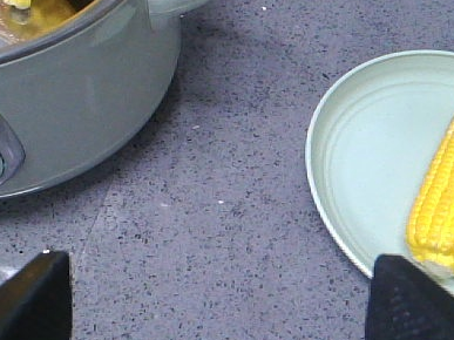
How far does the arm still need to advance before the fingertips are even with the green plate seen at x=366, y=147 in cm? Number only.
26.5

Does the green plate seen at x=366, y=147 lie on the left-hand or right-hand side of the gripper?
right

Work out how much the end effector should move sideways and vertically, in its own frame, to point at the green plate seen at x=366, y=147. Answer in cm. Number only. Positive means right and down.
(9.8, 6.7)

